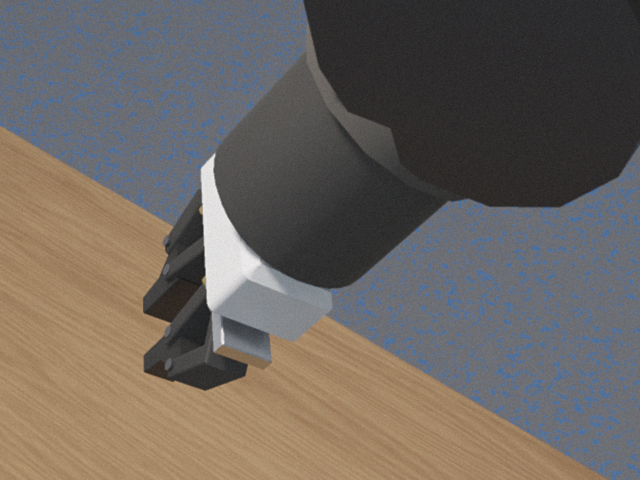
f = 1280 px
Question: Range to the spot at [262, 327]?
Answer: 44.8 centimeters

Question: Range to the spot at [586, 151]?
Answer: 34.6 centimeters

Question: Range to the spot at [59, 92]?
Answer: 241.7 centimeters

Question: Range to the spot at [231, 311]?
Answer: 44.0 centimeters

